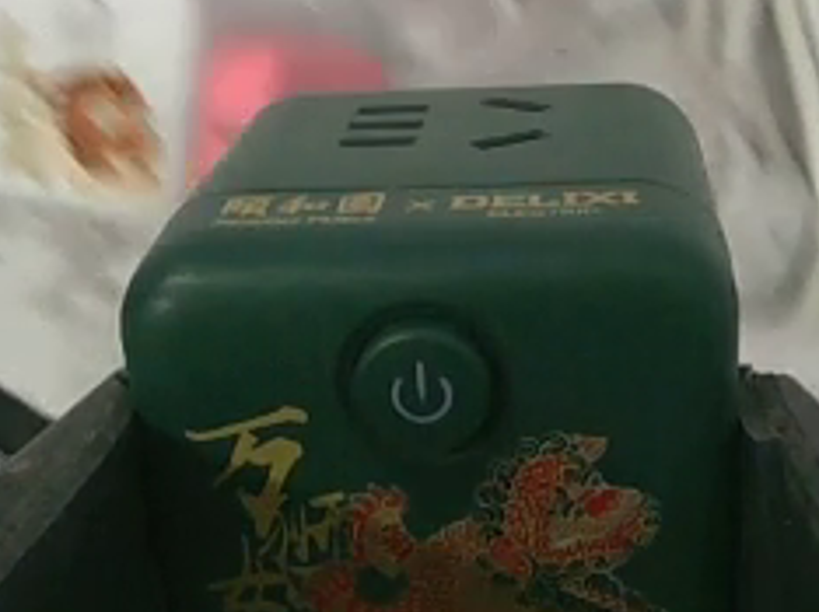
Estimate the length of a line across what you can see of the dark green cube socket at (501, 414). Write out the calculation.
Actual span ≈ 5.4 cm
Opposite edges: (141, 414), (733, 414)
Span in the image = 733 − 141 = 592 px
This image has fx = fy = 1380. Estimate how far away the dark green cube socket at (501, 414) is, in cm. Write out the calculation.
Distance from the camera = focal length × actual span ÷ span in the image = 1380 × 5.4 ÷ 592 = 12.6 cm
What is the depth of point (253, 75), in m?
0.298
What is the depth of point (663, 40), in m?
0.353
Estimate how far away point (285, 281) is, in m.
0.118
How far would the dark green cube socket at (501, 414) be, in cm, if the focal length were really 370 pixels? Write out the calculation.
Distance from the camera = focal length × actual span ÷ span in the image = 370 × 5.4 ÷ 592 = 3.4 cm
